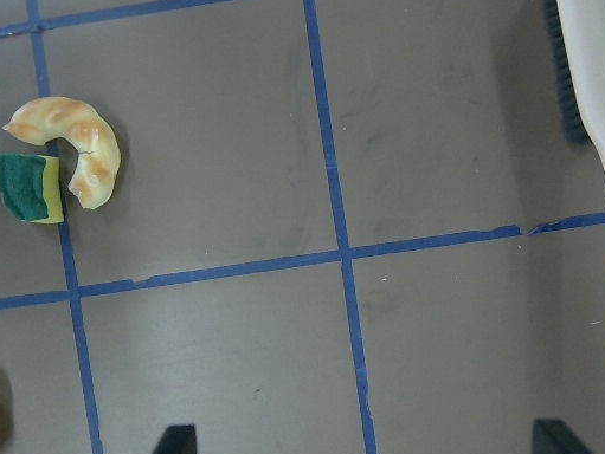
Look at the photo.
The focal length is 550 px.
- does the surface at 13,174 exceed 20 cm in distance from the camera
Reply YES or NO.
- YES
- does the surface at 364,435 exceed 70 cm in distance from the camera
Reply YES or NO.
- NO
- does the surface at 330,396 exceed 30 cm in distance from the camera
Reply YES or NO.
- YES
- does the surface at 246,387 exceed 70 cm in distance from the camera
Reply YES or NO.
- NO
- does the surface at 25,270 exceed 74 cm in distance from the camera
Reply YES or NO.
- NO
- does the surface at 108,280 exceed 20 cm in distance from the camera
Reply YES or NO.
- YES
